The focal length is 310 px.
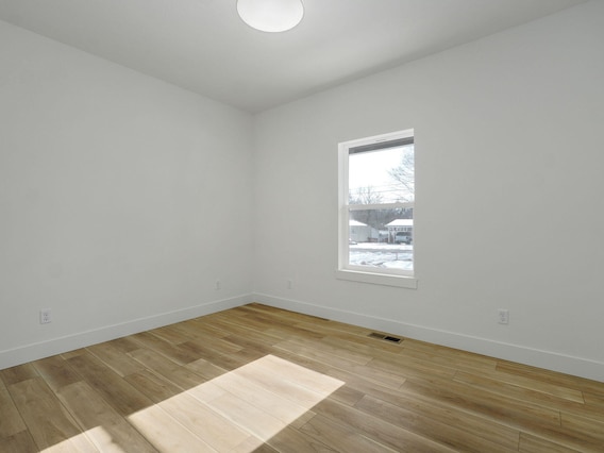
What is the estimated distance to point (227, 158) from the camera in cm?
435

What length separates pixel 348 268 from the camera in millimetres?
3775

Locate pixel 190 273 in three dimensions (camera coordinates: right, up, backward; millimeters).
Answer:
(-1388, -596, -3919)

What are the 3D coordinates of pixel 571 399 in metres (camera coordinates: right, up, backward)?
(1.79, -1.15, -1.96)

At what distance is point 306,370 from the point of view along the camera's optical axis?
2.47m

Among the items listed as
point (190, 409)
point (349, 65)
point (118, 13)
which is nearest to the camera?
point (190, 409)

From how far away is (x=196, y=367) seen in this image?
257 centimetres

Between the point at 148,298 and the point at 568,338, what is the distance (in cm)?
398

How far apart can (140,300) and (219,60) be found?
2.69m

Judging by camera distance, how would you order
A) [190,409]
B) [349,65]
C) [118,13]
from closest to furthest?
[190,409]
[118,13]
[349,65]

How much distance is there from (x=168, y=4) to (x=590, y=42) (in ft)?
10.5

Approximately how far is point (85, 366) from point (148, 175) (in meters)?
1.94

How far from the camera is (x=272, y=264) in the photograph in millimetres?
4444

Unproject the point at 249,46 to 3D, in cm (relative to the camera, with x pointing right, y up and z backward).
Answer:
(-49, 169, -290)

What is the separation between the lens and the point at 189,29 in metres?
2.67

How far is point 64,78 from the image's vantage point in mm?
2926

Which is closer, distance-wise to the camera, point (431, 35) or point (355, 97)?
point (431, 35)

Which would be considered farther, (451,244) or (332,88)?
(332,88)

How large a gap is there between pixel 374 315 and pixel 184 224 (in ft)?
8.27

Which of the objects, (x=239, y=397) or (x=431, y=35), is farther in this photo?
(x=431, y=35)

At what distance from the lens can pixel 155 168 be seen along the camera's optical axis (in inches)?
141

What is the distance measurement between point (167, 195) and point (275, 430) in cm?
285

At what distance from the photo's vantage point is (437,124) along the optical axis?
2930 millimetres
